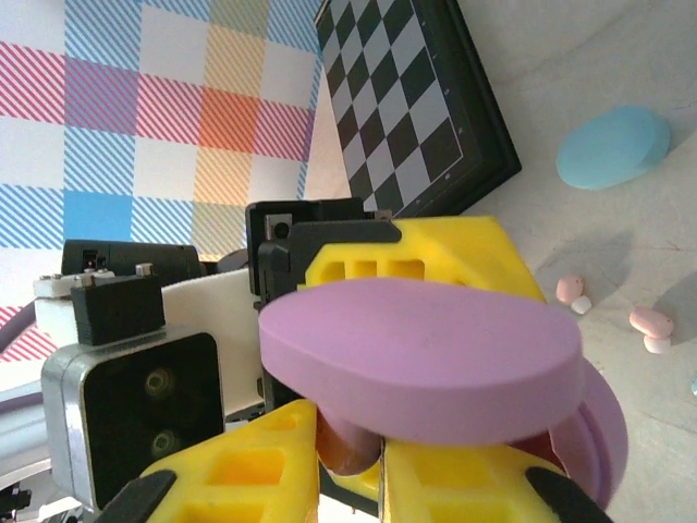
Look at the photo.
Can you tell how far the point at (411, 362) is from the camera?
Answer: 5.7cm
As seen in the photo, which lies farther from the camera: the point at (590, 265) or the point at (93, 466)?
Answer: The point at (590, 265)
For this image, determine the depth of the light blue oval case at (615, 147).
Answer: 24.8cm
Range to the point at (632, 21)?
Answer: 26.6cm
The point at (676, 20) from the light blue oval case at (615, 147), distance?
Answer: 7.9cm
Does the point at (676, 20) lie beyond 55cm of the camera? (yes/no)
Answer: No
